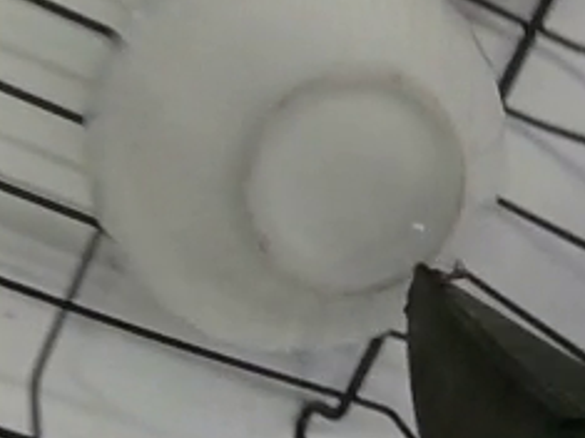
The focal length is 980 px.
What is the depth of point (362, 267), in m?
0.24
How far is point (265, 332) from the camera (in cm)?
25.9
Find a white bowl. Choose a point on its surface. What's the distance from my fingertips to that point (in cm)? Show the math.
Where the fingertips would meet: pixel (146, 295), depth ≈ 14.9 cm
White bowl: pixel (297, 118), depth ≈ 23.1 cm
Forward = object depth − fingertip depth = 23.1 − 14.9 = 8.2 cm
Right of the fingertips ≈ 3.3 cm
Down from the fingertips ≈ -3.1 cm
Straight-line distance = √(forward² + right² + down²) = √(8.2² + 3.3² + (-3.1)²) = 9.4 cm
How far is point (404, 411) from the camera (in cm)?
34.7
